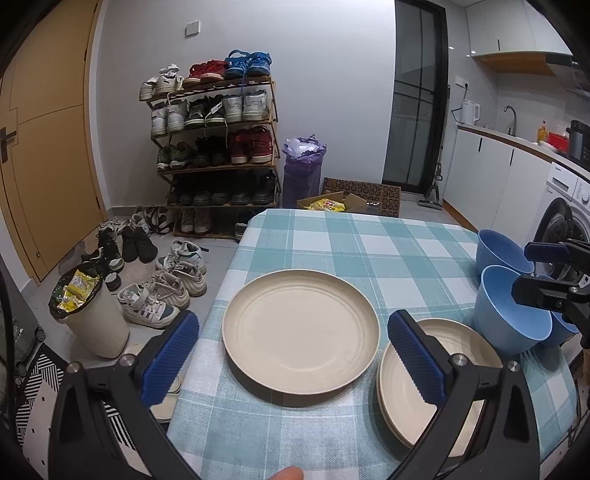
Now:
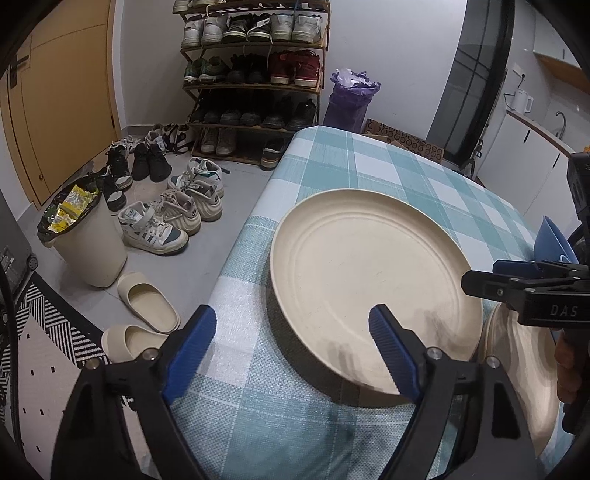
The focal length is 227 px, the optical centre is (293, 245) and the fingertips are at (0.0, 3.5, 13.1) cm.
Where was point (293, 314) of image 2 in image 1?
[238, 359]
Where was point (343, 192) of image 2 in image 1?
[274, 274]
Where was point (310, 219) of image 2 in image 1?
[251, 297]
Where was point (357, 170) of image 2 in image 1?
[293, 248]
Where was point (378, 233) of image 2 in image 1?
[303, 298]
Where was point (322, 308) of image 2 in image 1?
[257, 352]
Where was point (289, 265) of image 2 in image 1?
[236, 330]
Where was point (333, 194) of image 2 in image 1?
[266, 277]
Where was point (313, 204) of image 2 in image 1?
[252, 287]
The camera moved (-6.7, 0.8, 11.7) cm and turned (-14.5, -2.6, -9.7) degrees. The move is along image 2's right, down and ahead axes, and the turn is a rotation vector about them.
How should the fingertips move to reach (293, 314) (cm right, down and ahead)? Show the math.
Same point in image 1: (238, 359)
Lens distortion: too large to triangulate
Depth by eye: about 13.6 cm
Right of the camera: about 0.0 cm
Down from the camera: about 4.3 cm
From the fingertips = (right, down, depth) - fingertips = (0.0, 4.3, 13.6) - (0.0, 3.5, 13.1) = (0.0, 0.8, 0.5) cm
If I closed now, would that point be between the fingertips? yes
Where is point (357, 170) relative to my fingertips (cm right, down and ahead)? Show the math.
Same point in image 1: (293, 248)
Lens distortion: too large to triangulate
Depth by eye: about 31.7 cm
Right of the camera: about 9.5 cm
Down from the camera: about -11.1 cm
From the fingertips = (right, down, depth) - fingertips = (9.5, -11.1, 31.7) - (0.0, 3.5, 13.1) = (9.5, -14.6, 18.6) cm
If I closed now, would that point be between the fingertips? no
